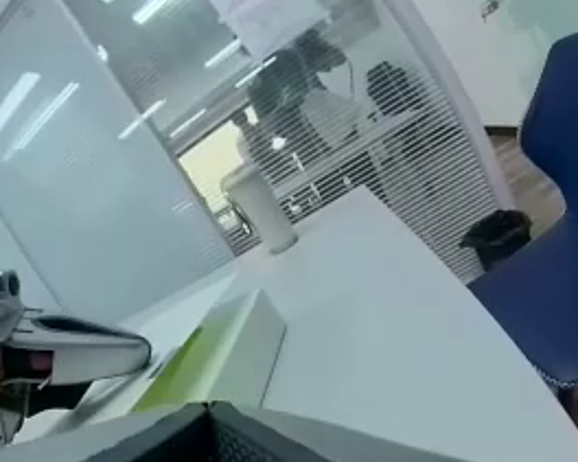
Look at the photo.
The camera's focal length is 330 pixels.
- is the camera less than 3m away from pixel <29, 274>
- yes
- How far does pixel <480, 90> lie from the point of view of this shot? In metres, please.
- about 2.352m
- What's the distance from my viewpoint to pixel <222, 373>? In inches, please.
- about 9.3in
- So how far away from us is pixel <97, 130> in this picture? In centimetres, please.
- about 127.5cm
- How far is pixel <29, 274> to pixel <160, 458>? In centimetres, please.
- about 204.3cm
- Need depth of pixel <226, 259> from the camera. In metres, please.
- about 1.429m
